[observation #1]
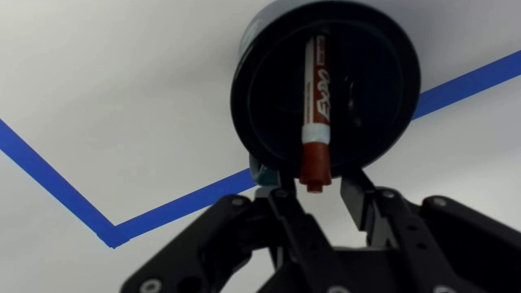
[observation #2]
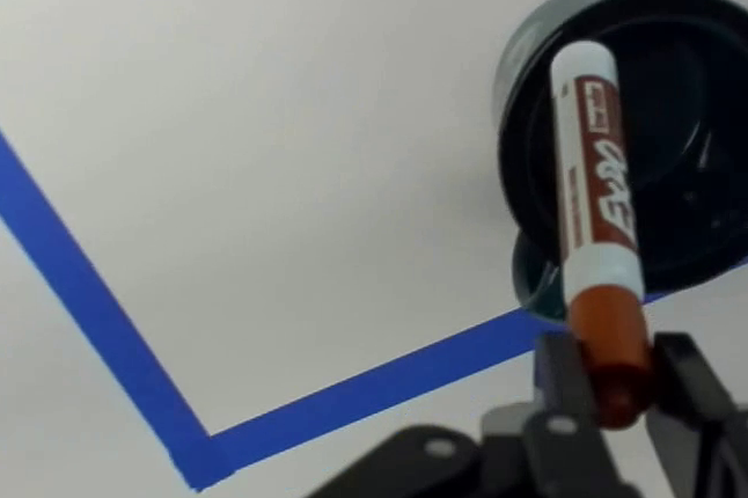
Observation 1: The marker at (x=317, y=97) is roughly 1.6 cm across.
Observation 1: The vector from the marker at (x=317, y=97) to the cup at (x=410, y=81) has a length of 5.2 cm.
